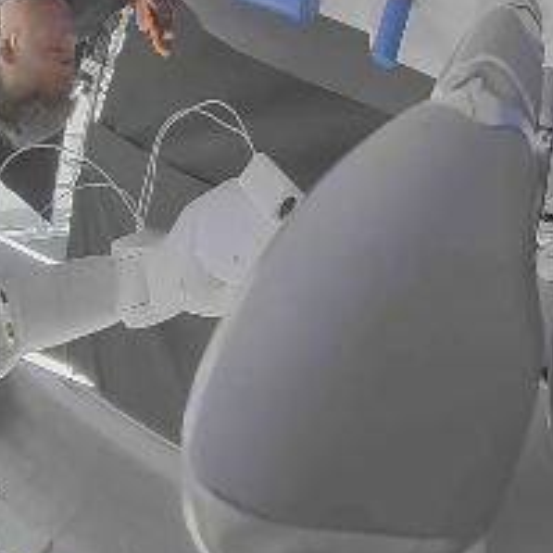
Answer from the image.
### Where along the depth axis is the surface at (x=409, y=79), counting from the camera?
Roughly 0.40 m

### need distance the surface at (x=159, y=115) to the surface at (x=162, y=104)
Roughly 0.04 m

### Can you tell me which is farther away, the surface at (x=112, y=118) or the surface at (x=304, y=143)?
The surface at (x=112, y=118)

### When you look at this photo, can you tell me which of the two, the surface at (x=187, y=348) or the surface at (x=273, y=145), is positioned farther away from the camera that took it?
The surface at (x=187, y=348)

